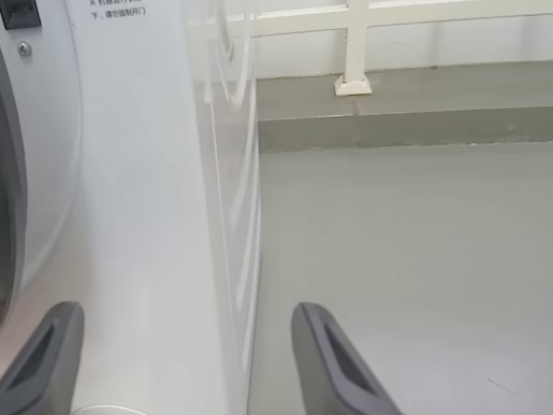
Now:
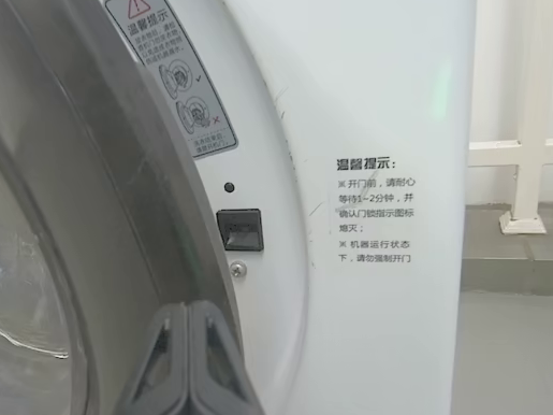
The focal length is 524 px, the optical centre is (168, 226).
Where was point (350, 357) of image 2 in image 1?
[116, 112]
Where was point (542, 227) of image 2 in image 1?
[368, 88]
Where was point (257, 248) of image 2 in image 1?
[35, 25]
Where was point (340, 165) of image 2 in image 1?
out of view
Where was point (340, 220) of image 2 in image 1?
out of view
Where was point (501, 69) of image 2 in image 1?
out of view
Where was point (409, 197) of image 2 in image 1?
out of view
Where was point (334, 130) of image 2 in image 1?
out of view
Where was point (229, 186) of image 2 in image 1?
out of view
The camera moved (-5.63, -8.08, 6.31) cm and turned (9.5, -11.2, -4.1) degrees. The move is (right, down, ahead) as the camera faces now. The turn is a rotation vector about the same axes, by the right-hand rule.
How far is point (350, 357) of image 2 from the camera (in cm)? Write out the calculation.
In image 1: (116, 112)
Lens distortion: small
Corrected for the turn = (116, 112) rotated by (-9.5, 11.2, 4.1) degrees = (224, 201)
Parallax in y = 201 - 357 = -156 px
Pixels from centre = 201 - 226 = -25 px
Depth = (focal length * move down - pixels from centre * move ahead) / parallax = (524 * (-8.08) - (-25) * 6.31) / (-156) = (-4233.92 - (-157.75)) / (-156) = -4076.17 / (-156) = 26.1 cm
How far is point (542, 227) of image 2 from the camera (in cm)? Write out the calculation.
In image 1: (368, 88)
Lens distortion: too large to triangulate
Depth by eye: about 99.6 cm
